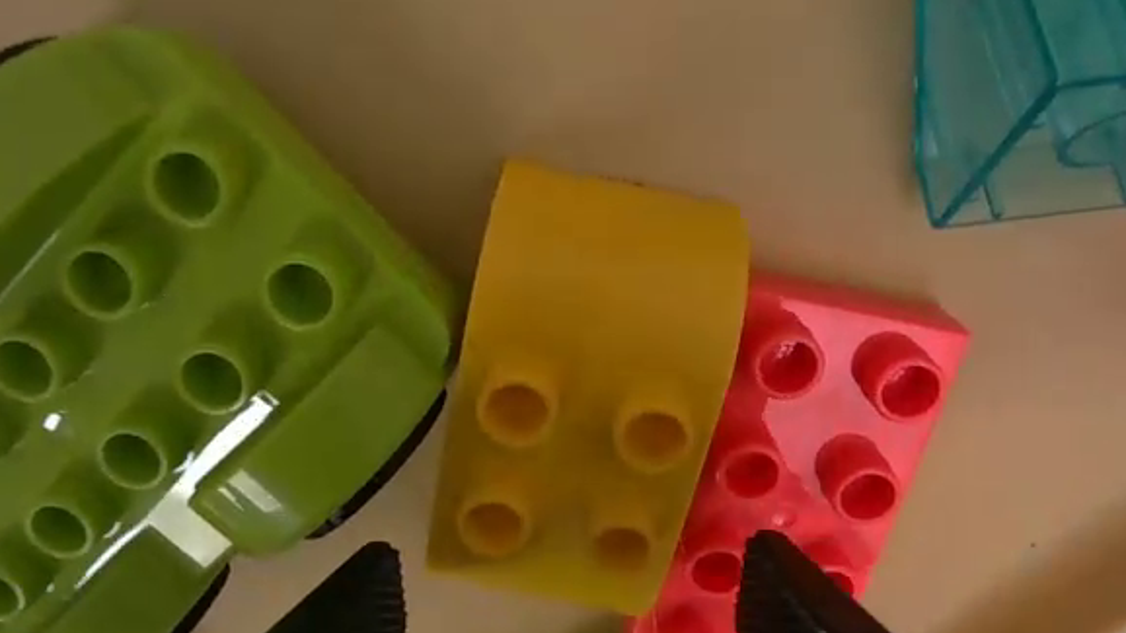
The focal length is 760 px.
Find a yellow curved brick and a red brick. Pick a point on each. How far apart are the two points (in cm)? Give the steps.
Yellow curved brick: at (593, 365), depth ≈ 9.3 cm
Red brick: at (817, 435), depth ≈ 10.4 cm
Offset across the image ≈ 3.3 cm
Depth offset = 10.4 - 9.3 = 1.1 cm
Distance = √(offset across the image² + depth offset²) = √(3.3² + 1.1²) = 3.5 cm
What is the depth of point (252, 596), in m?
0.130
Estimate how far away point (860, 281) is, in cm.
10.7
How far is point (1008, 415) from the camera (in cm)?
11.3
